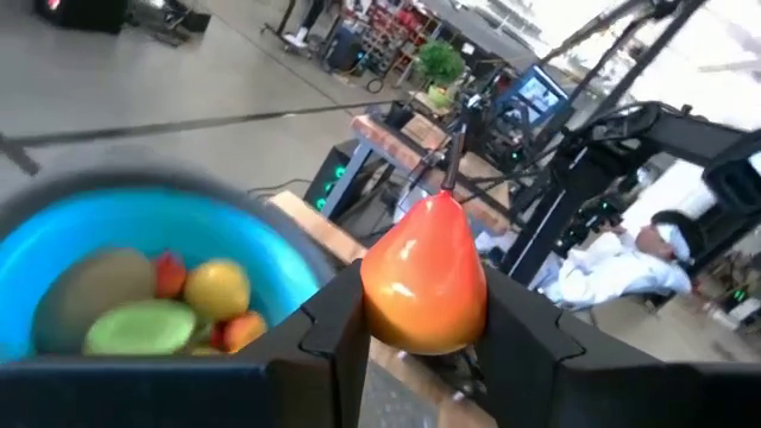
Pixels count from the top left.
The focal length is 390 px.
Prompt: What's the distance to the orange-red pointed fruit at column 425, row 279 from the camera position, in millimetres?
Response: That's 79 millimetres.

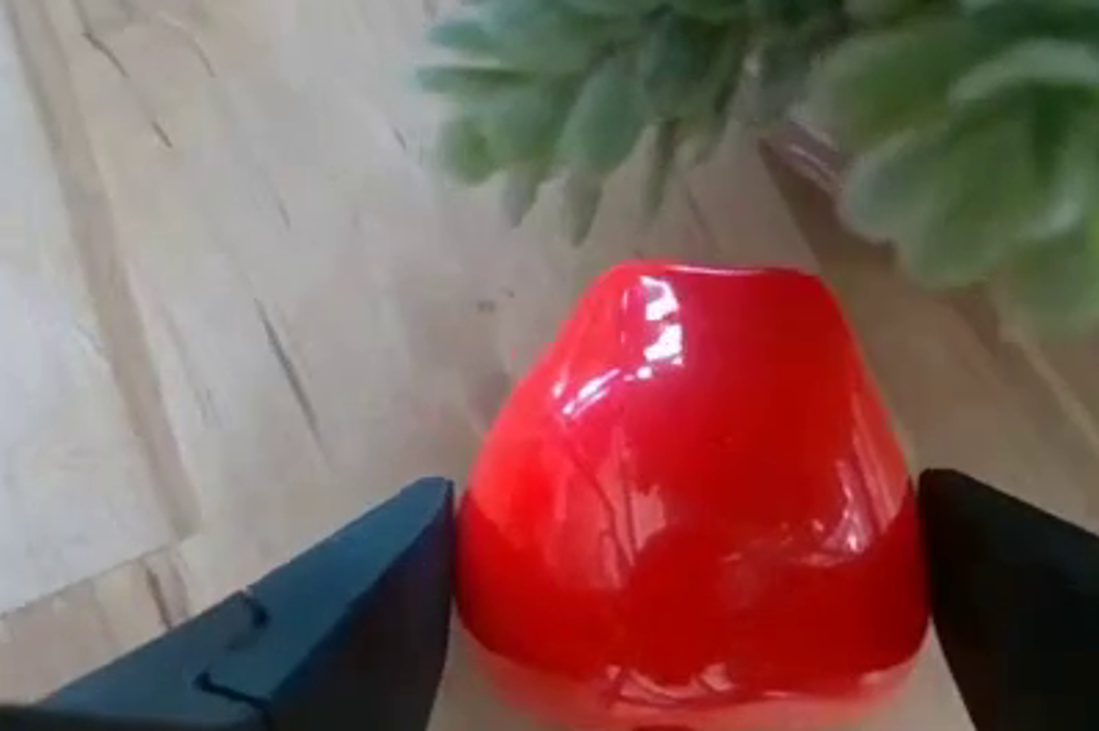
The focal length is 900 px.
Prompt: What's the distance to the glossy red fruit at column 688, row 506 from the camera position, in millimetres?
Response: That's 90 millimetres.

